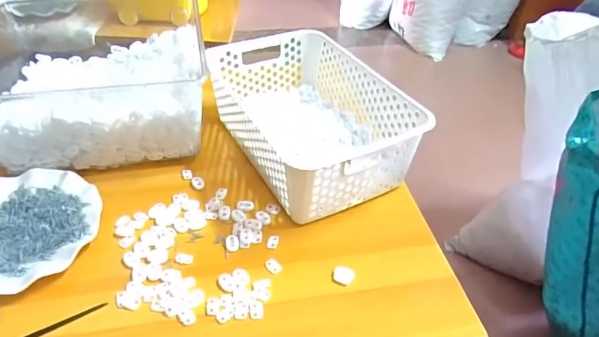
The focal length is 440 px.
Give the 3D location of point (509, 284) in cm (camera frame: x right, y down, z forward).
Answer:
(50.8, 28.0, 105.3)

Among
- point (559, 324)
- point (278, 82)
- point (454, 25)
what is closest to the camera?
point (278, 82)

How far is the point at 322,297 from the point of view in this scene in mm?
474

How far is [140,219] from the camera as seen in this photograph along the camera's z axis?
542mm

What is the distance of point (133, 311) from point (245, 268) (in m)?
0.124

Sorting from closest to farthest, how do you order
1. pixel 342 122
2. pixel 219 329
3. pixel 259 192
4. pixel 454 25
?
pixel 219 329 < pixel 259 192 < pixel 342 122 < pixel 454 25

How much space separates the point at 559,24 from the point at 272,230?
31.46 inches

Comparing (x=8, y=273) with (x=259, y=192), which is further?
(x=259, y=192)

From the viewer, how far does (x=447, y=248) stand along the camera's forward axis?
1160 mm

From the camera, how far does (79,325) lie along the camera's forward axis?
0.436 meters

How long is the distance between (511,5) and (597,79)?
1406mm

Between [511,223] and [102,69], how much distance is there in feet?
3.097

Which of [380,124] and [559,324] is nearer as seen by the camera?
[380,124]

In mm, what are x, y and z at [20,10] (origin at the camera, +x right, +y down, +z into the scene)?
(-597, -339, 932)

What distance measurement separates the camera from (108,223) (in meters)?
0.531

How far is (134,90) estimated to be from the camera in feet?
2.134

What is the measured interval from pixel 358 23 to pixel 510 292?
158.0cm

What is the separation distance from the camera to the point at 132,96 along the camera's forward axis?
64.0 centimetres

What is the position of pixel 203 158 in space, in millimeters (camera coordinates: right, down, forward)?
(-141, -15, 637)

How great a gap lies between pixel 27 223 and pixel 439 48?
1.842 metres

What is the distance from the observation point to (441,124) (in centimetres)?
272.4

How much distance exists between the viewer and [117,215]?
541mm

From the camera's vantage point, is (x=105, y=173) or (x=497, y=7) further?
(x=497, y=7)
